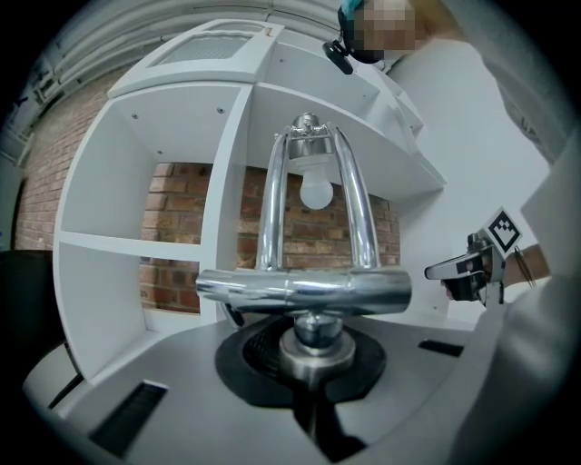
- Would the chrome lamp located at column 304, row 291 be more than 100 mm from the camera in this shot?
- no
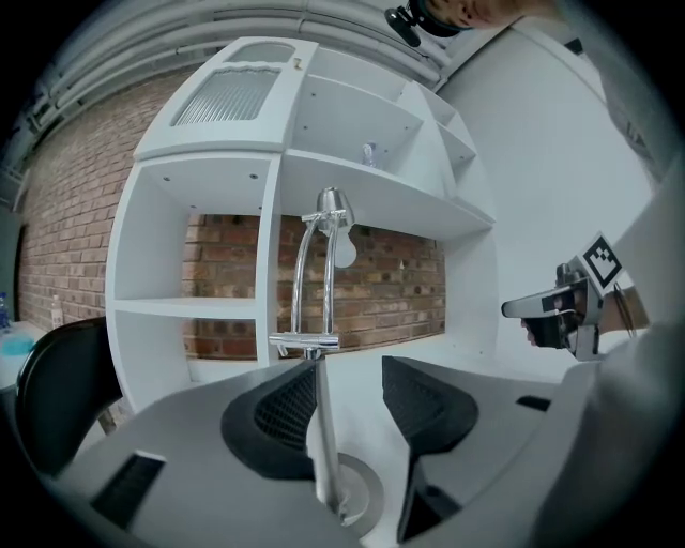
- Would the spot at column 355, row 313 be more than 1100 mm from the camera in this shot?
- no
